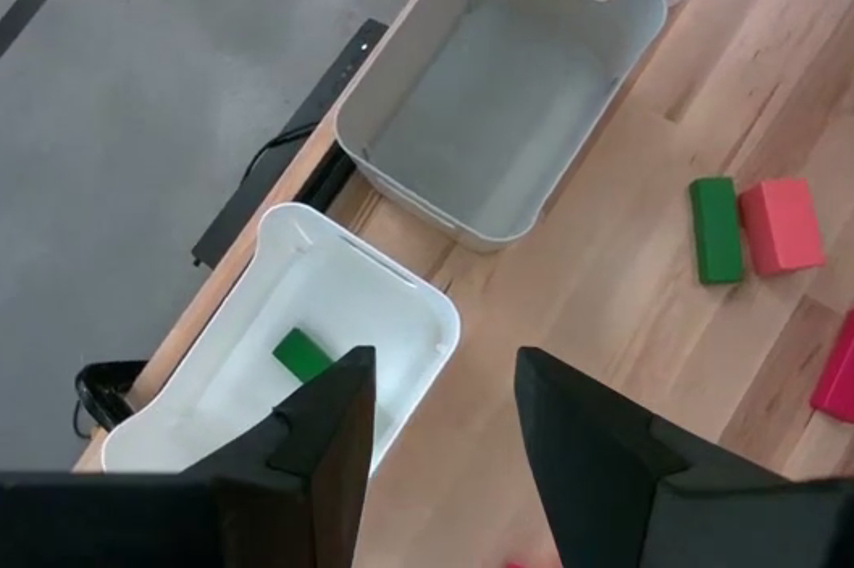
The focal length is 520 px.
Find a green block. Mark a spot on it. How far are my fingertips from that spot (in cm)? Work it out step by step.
Where the fingertips would meet: at (455, 373), depth ≈ 11.0 cm
Green block: at (714, 197), depth ≈ 36.1 cm
Ahead = object depth − fingertip depth = 36.1 − 11.0 = 25.1 cm
Right of the fingertips ≈ 20.4 cm
Down from the fingertips ≈ -7.8 cm
Straight-line distance = √(ahead² + right² + down²) = √(25.1² + 20.4² + (-7.8)²) = 33.3 cm
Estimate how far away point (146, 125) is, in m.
1.300
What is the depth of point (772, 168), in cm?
37.2
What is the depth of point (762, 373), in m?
0.351
